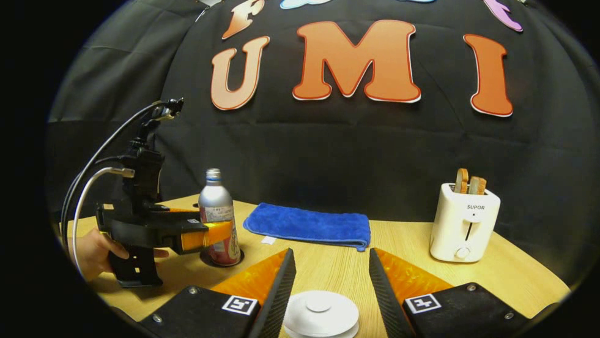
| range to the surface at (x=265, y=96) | 64 centimeters |
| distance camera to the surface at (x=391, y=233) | 49 centimeters |
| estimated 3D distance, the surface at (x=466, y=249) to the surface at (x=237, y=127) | 82 centimeters |
